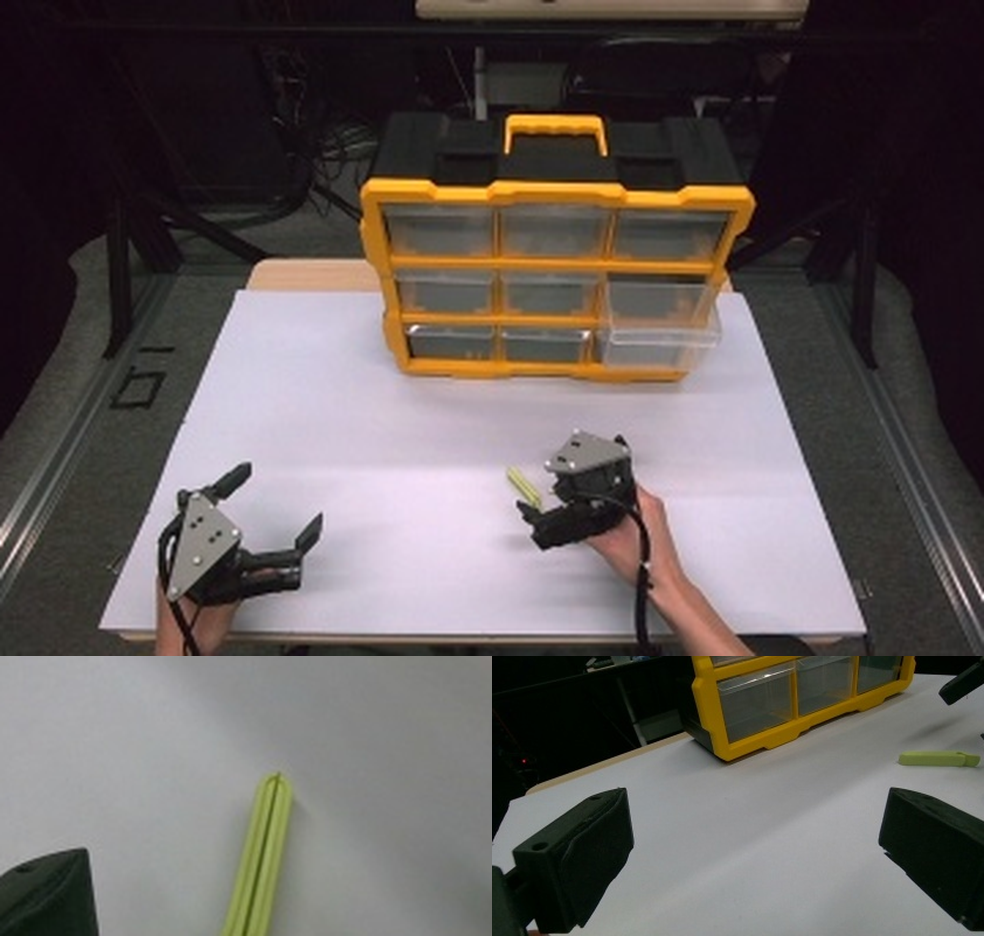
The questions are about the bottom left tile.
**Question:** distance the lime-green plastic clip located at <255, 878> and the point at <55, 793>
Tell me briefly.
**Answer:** roughly 66 mm

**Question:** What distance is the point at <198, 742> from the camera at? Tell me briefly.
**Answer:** Estimated at 168 mm.

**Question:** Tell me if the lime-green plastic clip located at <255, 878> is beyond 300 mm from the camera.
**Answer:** Nope

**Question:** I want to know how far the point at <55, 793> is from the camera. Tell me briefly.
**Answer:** Somewhere near 154 mm.

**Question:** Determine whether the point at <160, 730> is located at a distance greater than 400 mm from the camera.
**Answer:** Nope

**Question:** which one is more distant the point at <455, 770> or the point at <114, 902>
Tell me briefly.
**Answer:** The point at <455, 770>.

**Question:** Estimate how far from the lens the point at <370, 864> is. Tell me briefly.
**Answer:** It's roughly 145 mm from the lens.

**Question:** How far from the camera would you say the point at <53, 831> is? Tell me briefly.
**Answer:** It's about 147 mm away.

